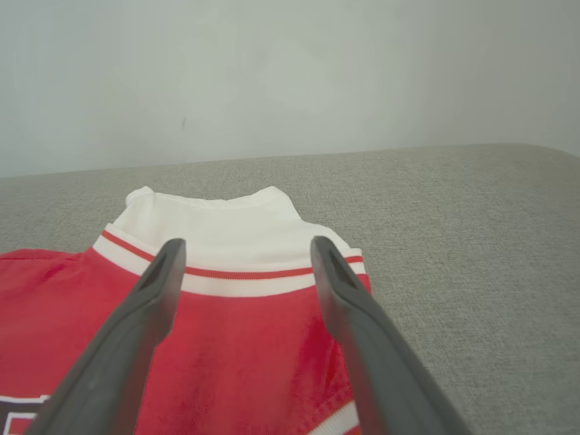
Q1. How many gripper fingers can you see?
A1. Two gripper fingers are visible.

Q2. Does the gap between the lens and the pale wall seen at [104, 81] exceed 27 inches?
A2. no

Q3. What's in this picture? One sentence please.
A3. A red and white piece of fabric, likely clothing, lies on a grey textured surface in front of a pale wall, with two dark gripper fingers in the foreground.

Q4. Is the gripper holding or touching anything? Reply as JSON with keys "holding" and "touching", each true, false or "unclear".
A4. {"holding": false, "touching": "unclear"}

